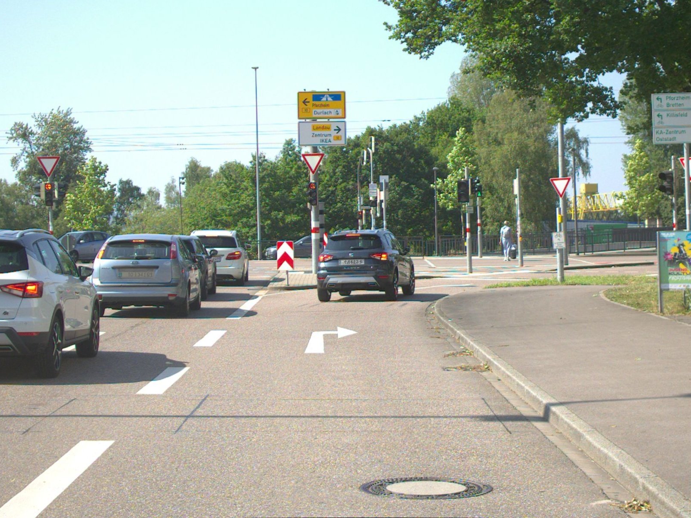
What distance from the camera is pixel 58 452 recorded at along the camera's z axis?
10.3 m

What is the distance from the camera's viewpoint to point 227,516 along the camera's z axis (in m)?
8.09

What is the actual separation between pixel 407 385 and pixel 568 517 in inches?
272

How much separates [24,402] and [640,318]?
10.9 m

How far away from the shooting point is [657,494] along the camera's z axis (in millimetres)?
8193

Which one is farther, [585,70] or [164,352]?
[585,70]

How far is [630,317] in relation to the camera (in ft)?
71.1

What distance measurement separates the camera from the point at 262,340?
20376mm

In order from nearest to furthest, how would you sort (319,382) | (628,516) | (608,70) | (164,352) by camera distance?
(628,516)
(319,382)
(164,352)
(608,70)

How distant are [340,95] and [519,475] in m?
42.0

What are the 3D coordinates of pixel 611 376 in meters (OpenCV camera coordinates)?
(2.55, 1.12, 14.17)

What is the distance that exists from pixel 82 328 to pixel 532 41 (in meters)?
11.2

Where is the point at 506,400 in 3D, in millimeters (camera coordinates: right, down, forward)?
(1472, 1288, 13552)

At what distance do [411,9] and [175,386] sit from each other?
14586 millimetres

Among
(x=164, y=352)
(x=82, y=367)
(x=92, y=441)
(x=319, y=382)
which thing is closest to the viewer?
(x=92, y=441)

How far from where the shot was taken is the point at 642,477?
8.62 m

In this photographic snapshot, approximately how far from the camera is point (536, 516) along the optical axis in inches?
319

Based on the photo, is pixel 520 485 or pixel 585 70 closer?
pixel 520 485

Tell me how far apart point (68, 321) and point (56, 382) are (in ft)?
2.37

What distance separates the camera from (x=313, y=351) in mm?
18888

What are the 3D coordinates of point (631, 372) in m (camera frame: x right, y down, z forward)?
(2.83, 1.11, 14.62)

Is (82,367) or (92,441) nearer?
(92,441)

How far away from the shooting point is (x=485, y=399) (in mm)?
13566
